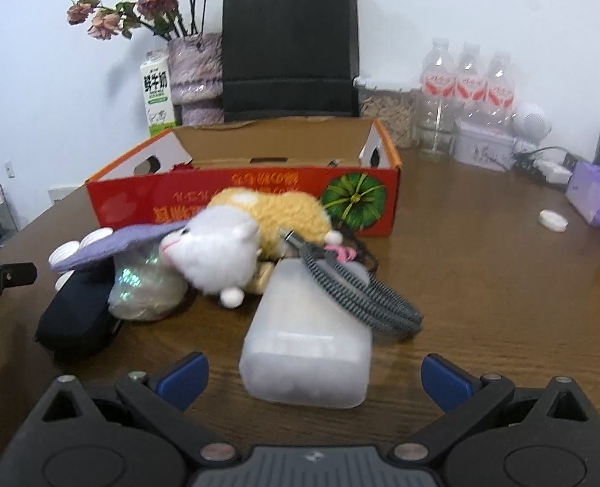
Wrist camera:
Q: Work out how far the surface at (x=199, y=163) is from the camera's viewpoint. Tell me briefly.
A: Around 52 centimeters.
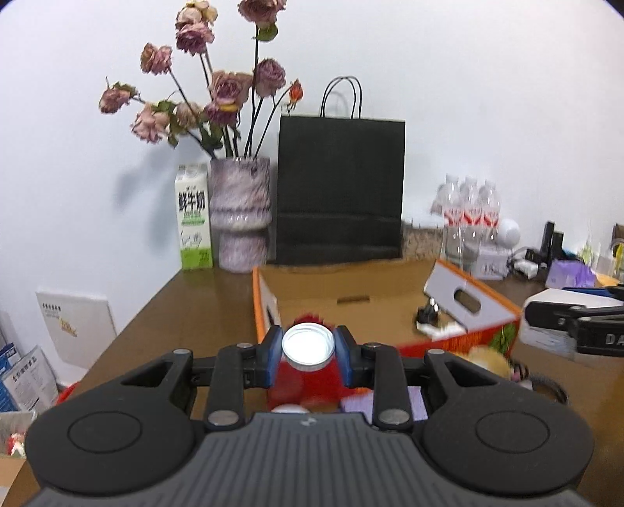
Q: Work out how far the surface at (x=140, y=180) is from the camera's viewpoint. Tell me briefly.
A: Around 65 centimeters.
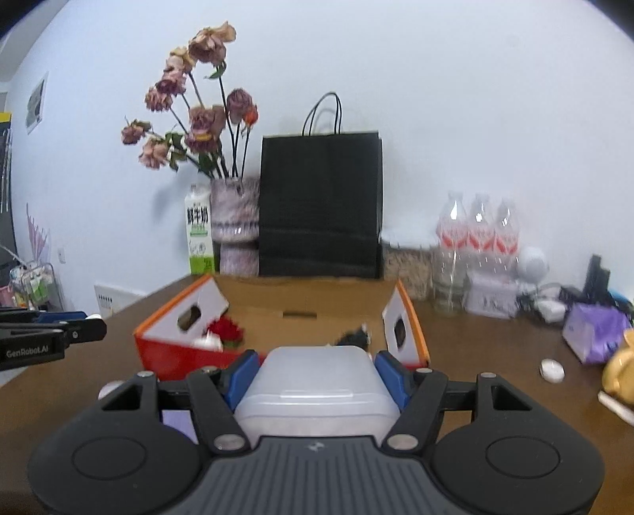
Q: Work out how far the surface at (x=308, y=258) is from the camera's viewpoint. Tell me briefly.
A: Around 61 centimeters.
